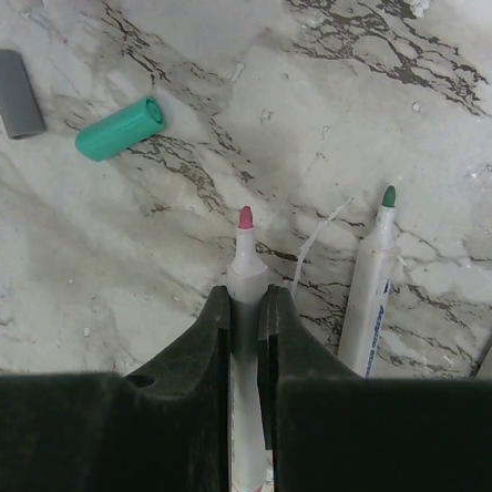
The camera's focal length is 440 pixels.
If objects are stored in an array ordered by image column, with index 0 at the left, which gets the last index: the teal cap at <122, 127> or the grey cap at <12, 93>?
The teal cap.
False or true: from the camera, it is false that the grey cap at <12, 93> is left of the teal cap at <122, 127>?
False.
